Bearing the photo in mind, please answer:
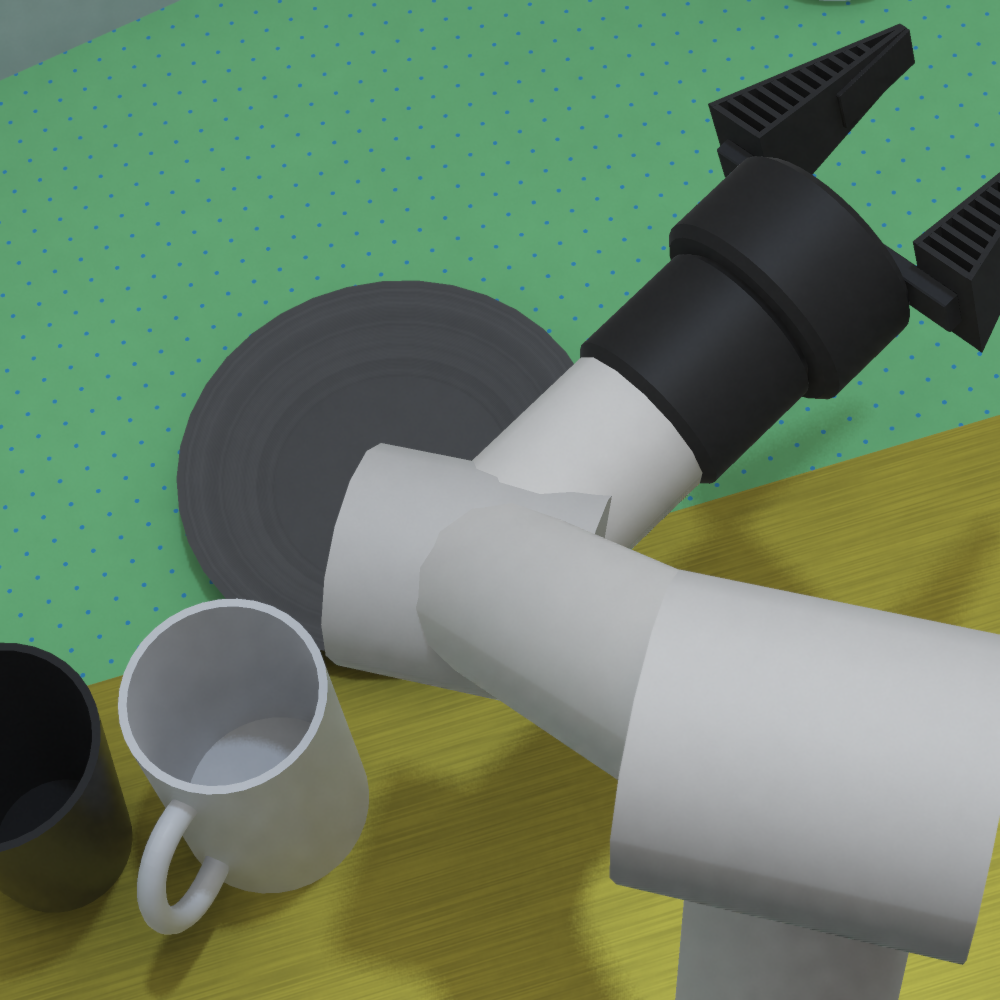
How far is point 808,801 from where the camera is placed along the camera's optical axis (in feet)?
1.461

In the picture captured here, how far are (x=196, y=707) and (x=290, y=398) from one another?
6.18 inches

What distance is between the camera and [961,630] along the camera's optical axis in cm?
47.1

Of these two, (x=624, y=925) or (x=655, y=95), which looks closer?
(x=624, y=925)

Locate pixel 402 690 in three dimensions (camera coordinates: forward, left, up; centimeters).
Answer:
(89.4, 3.8, -7.5)

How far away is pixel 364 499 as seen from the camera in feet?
2.163

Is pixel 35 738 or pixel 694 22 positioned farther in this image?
pixel 694 22

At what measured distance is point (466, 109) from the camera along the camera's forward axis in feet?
3.365

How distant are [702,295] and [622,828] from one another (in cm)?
25.3

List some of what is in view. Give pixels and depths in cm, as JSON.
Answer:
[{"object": "mug", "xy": [234, 727], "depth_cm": 88.6}]

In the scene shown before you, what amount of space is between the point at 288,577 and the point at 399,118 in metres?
0.237

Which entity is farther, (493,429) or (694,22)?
(694,22)

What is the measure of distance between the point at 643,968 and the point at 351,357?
28.7 cm

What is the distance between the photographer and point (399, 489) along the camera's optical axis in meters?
0.660

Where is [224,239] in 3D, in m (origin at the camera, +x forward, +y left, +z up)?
(1.003, 0.121, 0.115)

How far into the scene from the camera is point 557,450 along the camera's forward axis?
2.182ft

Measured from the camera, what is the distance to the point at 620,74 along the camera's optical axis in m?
1.028

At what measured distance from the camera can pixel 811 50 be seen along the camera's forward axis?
1025 millimetres
